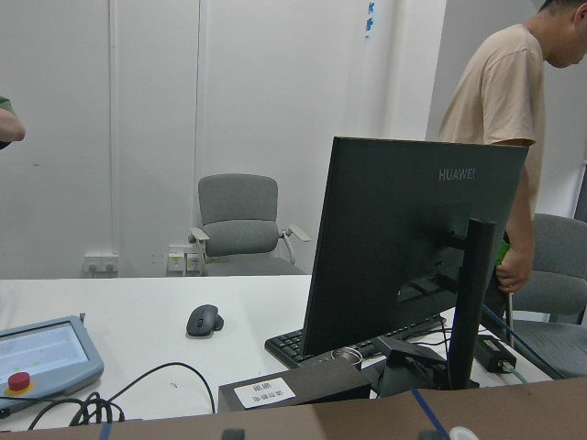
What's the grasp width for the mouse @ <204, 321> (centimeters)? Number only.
7.2

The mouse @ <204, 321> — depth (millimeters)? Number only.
904

